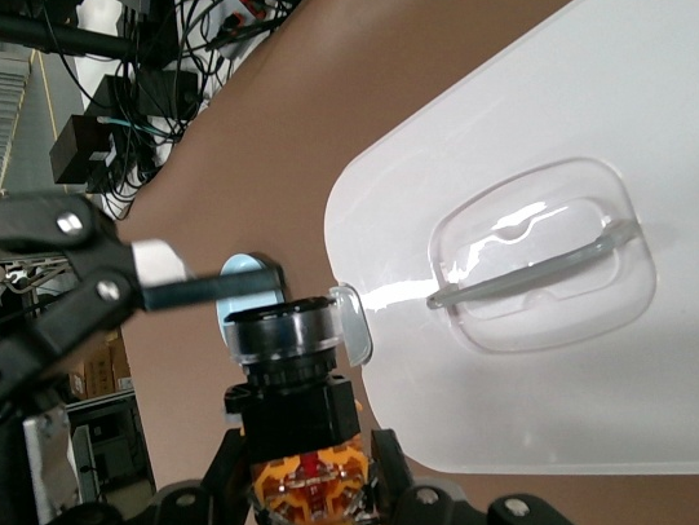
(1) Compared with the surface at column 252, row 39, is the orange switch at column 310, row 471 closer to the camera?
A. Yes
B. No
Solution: A.
